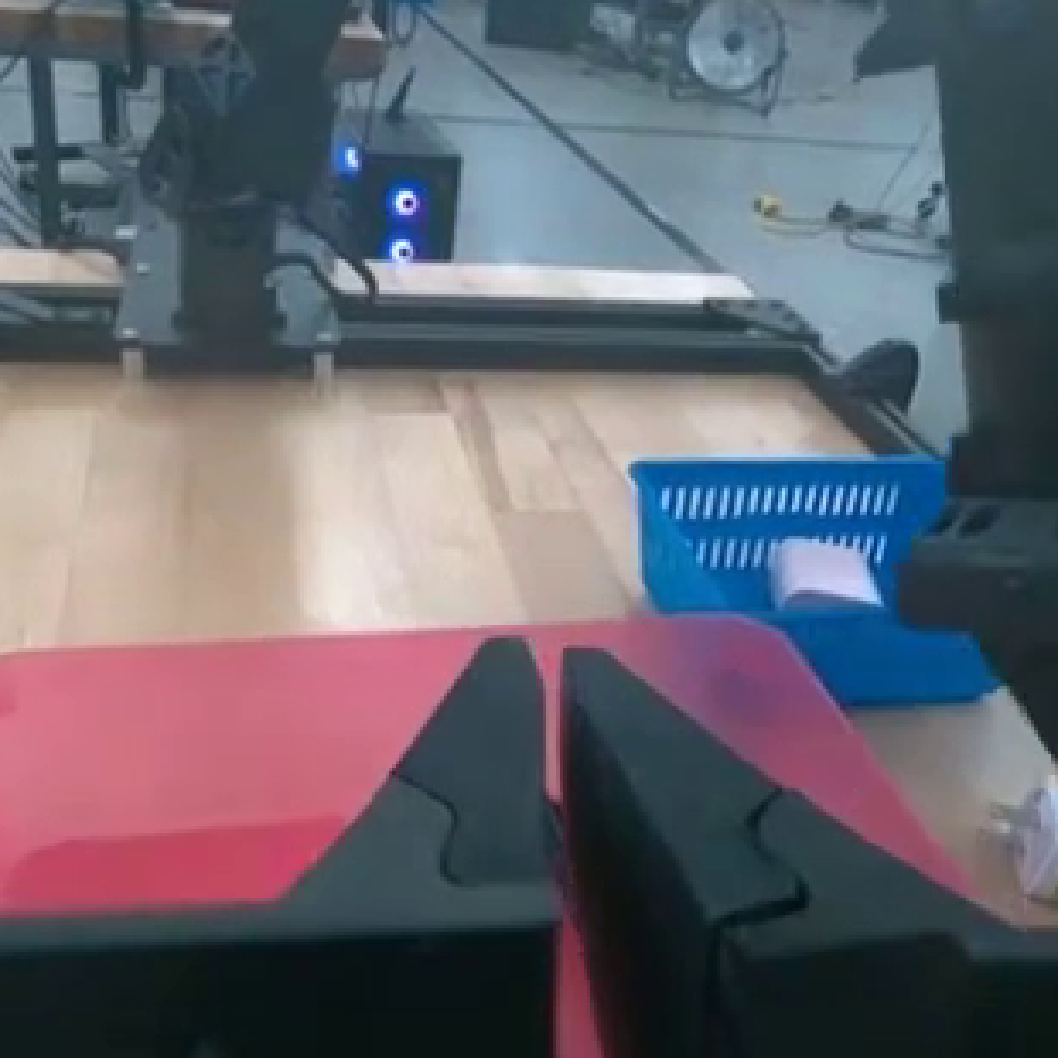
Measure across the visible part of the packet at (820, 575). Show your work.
Real size ≈ 4.6 cm
Edges: (769, 575), (875, 575)
Apparent size = 875 - 769 = 106 px
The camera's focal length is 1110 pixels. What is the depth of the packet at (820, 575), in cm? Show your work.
Distance = focal length × real size / apparent size = 1110 × 4.6 / 106 = 48.2 cm
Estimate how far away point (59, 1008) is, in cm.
3.5
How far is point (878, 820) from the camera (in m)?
0.30
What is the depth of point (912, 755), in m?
0.42
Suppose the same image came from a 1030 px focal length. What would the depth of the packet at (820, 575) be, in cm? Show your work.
Distance = focal length × real size / apparent size = 1030 × 4.6 / 106 = 44.7 cm
